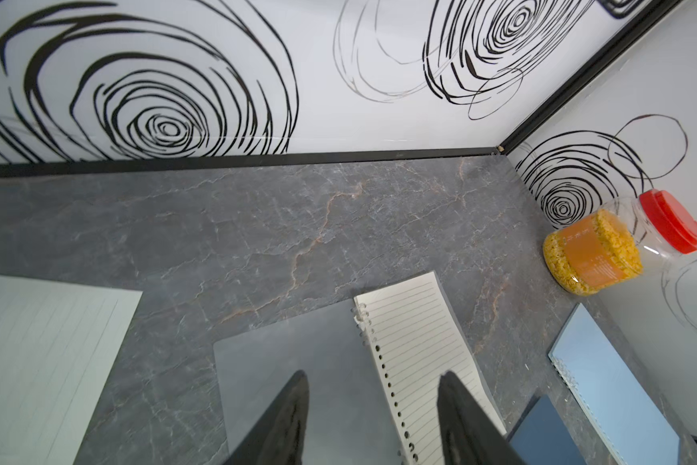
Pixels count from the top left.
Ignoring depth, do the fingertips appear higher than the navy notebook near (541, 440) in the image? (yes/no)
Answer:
Yes.
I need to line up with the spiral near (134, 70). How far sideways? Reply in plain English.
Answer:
Estimate: 9.1 inches to the left.
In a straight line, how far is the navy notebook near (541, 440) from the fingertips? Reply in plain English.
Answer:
Distance is 16.1 inches.
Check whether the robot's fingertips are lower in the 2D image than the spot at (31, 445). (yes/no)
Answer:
No.
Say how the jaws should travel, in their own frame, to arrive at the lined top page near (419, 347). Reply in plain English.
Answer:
It's 2.2 inches to the right, 7.7 inches down and 7.1 inches forward.
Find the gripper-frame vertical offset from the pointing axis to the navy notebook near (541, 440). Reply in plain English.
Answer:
The up/down offset of the navy notebook near (541, 440) from the tool axis, in the end effector's frame, is 12.3 inches down.
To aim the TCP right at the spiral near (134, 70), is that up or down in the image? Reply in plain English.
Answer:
Up, in its own frame.
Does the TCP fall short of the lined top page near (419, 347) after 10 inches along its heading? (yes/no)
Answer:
no
